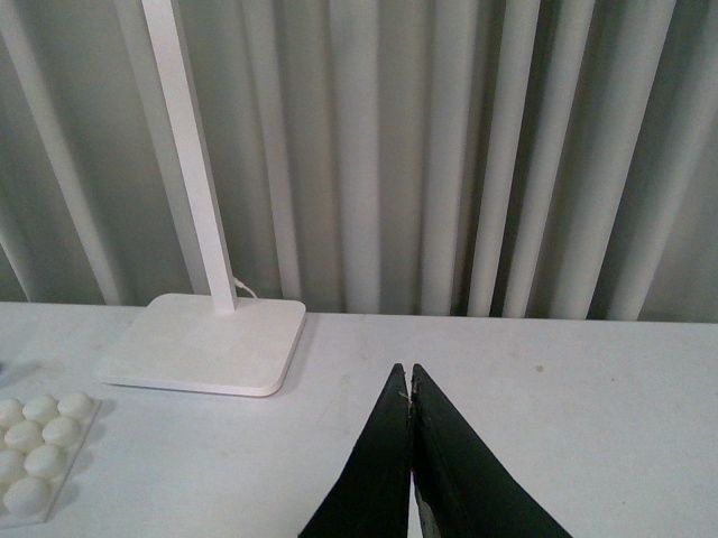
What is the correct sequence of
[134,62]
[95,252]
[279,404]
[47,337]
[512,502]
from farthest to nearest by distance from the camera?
[95,252]
[47,337]
[134,62]
[279,404]
[512,502]

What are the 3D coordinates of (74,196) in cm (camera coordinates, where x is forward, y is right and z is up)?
(55.5, -35.7, 9.8)

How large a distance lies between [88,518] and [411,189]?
452mm

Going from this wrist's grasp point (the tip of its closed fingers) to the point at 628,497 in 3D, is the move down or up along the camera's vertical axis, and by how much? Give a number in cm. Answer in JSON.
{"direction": "down", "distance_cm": 15.7}

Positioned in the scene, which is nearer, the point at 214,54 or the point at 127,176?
the point at 214,54

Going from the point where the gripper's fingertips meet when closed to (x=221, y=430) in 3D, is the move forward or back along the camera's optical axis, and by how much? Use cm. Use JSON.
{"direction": "forward", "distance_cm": 31.8}

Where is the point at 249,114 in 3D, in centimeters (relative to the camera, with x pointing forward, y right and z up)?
(52.1, -12.8, 18.7)

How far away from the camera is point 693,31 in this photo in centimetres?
42.3

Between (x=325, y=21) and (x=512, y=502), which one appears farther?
(x=325, y=21)

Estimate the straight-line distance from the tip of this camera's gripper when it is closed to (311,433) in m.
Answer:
0.343

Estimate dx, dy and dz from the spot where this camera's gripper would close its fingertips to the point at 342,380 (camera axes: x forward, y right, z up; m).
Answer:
(0.375, -0.026, -0.090)

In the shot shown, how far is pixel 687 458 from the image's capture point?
0.385 m

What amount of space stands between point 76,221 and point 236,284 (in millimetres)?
228

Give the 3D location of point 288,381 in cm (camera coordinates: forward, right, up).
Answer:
(47.4, -7.5, -11.4)

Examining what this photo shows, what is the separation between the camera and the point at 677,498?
355 millimetres

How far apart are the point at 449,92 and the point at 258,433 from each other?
38.9 centimetres

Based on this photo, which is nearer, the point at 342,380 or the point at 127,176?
the point at 342,380

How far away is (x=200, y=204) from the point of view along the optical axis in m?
0.463

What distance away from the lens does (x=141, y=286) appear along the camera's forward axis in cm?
65.6

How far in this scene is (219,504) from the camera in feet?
1.169

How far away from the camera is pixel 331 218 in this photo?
576 millimetres

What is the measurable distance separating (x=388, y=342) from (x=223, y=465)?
0.228 m

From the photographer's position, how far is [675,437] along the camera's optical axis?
40.5 centimetres

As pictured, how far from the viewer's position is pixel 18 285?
63.0 centimetres

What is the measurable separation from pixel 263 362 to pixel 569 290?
1.261 ft

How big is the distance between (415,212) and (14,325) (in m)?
0.536

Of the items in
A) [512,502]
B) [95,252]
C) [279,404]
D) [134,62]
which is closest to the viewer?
[512,502]
